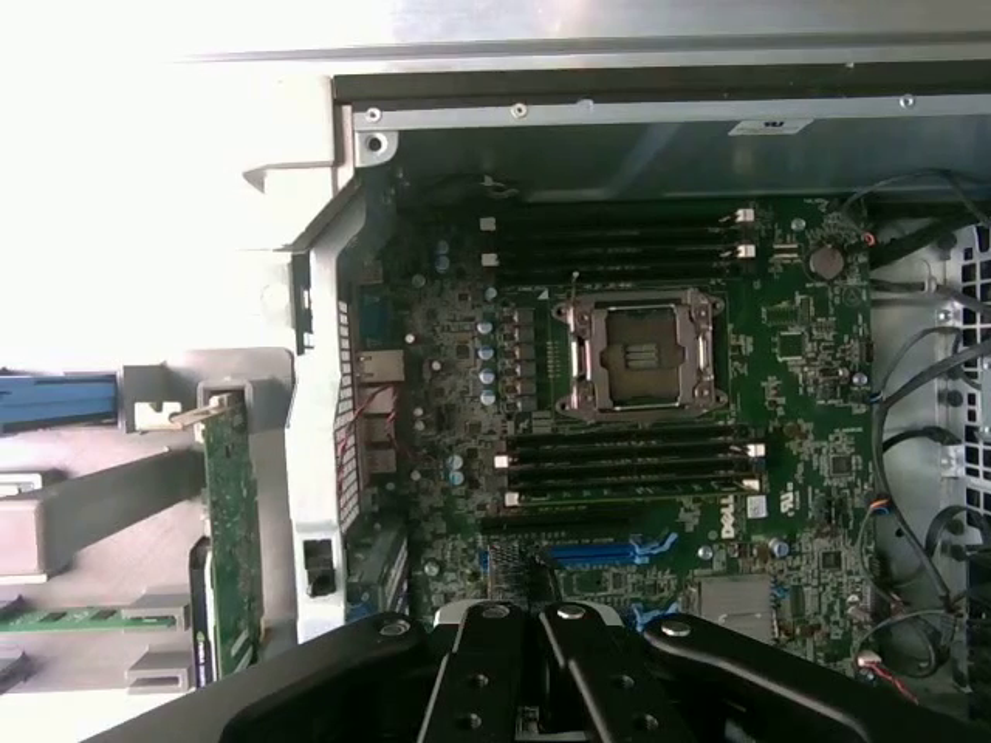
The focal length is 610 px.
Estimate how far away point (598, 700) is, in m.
0.080
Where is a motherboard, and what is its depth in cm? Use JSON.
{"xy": [613, 395], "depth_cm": 35.9}
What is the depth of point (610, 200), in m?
0.355
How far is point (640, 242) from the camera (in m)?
0.358
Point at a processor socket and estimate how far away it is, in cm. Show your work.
Pixel: (641, 344)
Edge pixels: (572, 358), (712, 353)
Size in pixels = sqrt((712 - 572)**2 + (358 - 353)**2) = 140 px
Real size ~ 8.4 cm
Depth = focal length * real size / size in pixels = 610 * 8.4 / 140 = 36.6 cm
